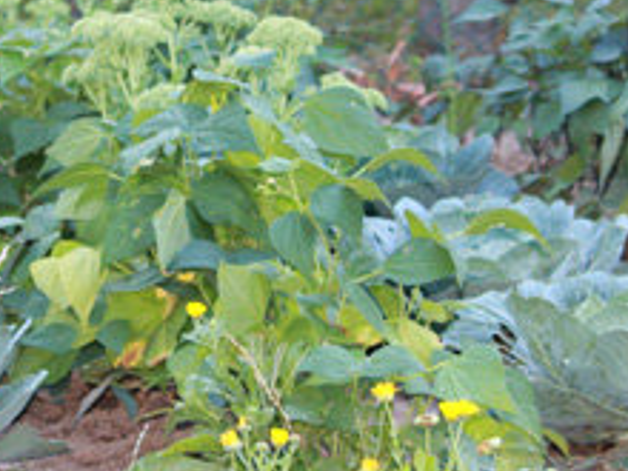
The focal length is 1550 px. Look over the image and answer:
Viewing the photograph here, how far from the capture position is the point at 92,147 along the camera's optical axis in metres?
2.42

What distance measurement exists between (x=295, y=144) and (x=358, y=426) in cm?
41

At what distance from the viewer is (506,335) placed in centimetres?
273

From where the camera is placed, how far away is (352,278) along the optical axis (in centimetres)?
229

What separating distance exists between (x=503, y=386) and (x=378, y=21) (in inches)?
165

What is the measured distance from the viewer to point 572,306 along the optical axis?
2.48 m

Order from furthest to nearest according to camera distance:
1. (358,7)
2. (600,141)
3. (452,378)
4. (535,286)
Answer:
(358,7) > (600,141) > (535,286) > (452,378)

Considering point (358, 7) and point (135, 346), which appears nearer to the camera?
point (135, 346)

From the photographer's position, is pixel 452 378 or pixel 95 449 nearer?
pixel 452 378

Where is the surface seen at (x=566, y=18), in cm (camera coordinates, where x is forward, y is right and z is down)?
(363, 58, -50)

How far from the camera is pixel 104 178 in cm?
243

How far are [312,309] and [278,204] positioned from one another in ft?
0.72

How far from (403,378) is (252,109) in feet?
1.40

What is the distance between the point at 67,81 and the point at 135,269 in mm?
352

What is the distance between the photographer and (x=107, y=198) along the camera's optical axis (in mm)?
2439

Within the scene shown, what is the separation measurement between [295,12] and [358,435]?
307 cm

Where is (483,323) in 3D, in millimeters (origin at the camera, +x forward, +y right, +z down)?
(2516, 268, 140)

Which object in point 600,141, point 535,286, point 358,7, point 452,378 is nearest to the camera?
point 452,378

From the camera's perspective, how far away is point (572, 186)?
12.0 feet

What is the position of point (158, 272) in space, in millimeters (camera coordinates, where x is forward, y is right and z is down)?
(2484, -249, 60)

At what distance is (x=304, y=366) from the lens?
2101 millimetres

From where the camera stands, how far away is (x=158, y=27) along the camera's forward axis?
2.32 metres
